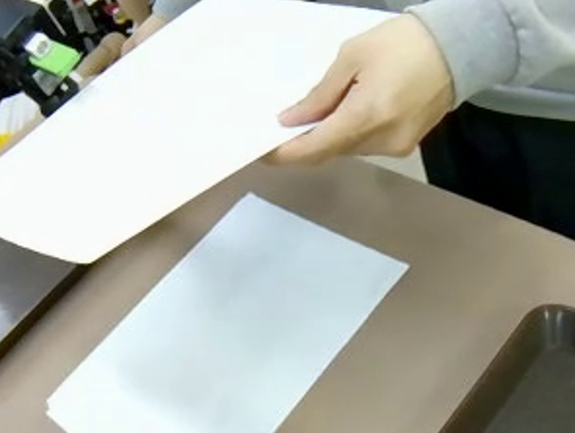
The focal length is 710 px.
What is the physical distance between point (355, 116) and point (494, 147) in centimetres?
42.3

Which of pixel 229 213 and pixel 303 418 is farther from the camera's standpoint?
pixel 229 213

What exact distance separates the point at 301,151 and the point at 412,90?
80 mm

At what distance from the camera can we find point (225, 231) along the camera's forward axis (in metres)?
0.718

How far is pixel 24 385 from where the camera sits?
0.657m

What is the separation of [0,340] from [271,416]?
1.010 feet

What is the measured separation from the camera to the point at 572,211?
80.5 centimetres

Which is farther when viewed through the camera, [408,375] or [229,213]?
[229,213]

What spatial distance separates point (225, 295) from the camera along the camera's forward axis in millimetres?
655

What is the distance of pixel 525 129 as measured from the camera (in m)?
0.748

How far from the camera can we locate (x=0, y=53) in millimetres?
548

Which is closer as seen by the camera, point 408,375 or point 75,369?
point 408,375

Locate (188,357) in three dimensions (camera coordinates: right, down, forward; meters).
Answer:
(-0.090, 0.124, 0.617)

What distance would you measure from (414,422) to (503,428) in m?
0.069

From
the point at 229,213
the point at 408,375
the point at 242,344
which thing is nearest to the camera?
the point at 408,375

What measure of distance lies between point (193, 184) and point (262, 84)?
0.103 metres

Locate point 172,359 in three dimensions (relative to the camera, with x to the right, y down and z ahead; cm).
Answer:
(-10.5, 12.6, 62.0)

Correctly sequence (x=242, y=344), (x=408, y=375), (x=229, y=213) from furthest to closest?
(x=229, y=213), (x=242, y=344), (x=408, y=375)

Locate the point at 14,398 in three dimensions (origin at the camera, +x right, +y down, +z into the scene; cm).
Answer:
(-27.6, 17.1, 64.8)

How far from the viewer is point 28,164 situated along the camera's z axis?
1.820 ft

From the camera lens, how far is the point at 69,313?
2.314 feet

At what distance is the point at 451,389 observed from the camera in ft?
1.695

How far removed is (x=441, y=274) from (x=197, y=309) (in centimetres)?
22.8
